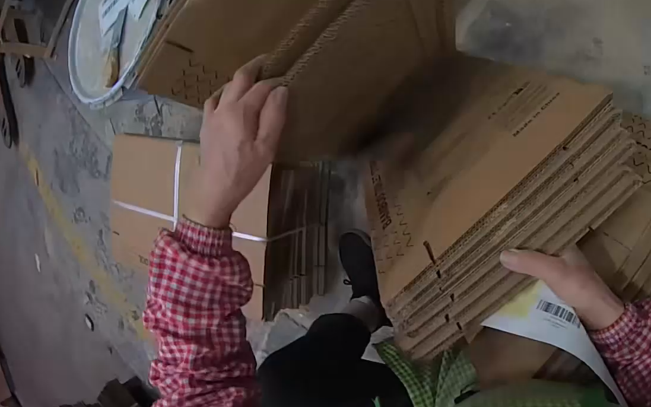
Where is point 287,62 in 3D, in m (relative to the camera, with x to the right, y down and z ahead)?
(-0.039, -0.125, 0.311)

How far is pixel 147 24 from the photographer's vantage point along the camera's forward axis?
1.388 ft

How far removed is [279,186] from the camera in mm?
672

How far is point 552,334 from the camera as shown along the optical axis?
0.890 ft

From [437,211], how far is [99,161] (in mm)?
1276

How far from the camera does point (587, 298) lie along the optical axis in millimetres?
265

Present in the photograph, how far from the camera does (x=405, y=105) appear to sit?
0.73 meters

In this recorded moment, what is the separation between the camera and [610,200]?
0.27m

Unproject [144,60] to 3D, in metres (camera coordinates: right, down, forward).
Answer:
(-0.258, -0.187, 0.424)

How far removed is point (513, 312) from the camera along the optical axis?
31.6 centimetres

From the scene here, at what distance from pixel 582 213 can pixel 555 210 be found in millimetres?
29

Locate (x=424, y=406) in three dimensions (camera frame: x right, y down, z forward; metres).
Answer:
(0.123, 0.285, 0.440)

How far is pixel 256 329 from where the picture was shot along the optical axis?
985 millimetres

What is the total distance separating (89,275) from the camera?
4.367 ft
